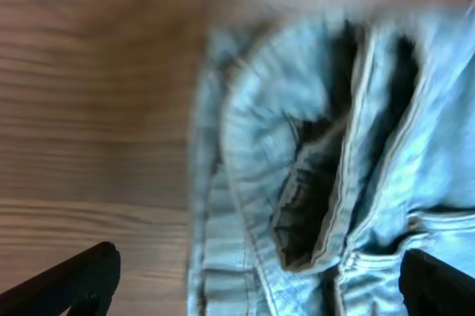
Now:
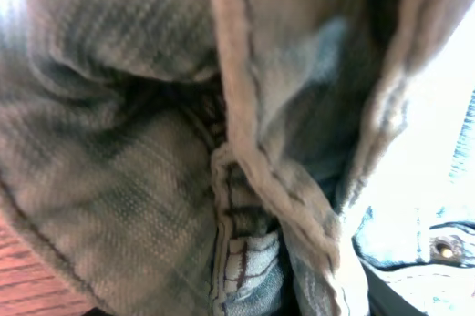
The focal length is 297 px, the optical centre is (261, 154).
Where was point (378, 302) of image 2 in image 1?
on the gripper
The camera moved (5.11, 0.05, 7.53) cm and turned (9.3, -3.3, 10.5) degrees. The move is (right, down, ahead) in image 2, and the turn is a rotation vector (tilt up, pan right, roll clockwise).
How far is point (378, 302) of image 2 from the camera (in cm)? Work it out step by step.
In image 1: it moves with the camera, so can't triangulate
Depth by eye ~ 6.0 cm
